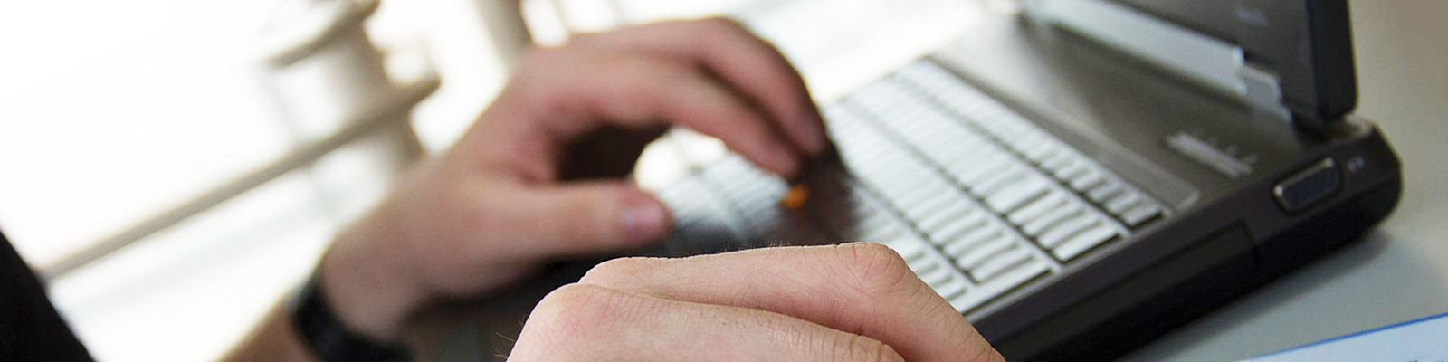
the keyboard key at (999,286) depth estimate - 29.7 cm
distance from the laptop keyboard at (924,192) to the keyboard key at (999,286) - 7.8 cm
the surface at (1187,308)–the surface at (1261,215) distance - 3.1 cm
the surface at (892,301) → the surface at (2,112) length - 52.7 cm
